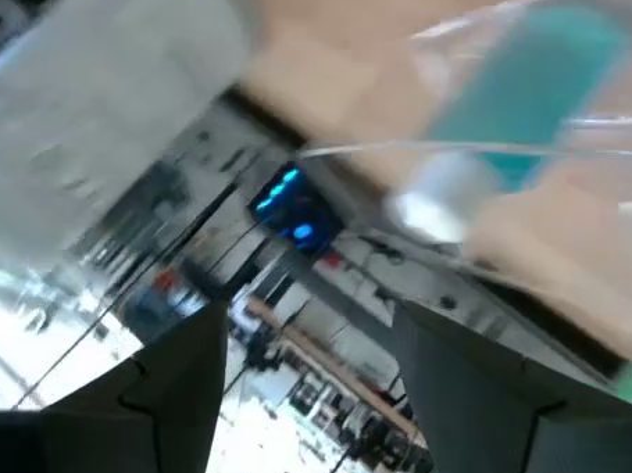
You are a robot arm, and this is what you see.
Q1. Which is closer to the end-of-arm tool, the teal-blue tube or the white cap?
A1. That would be the white cap.

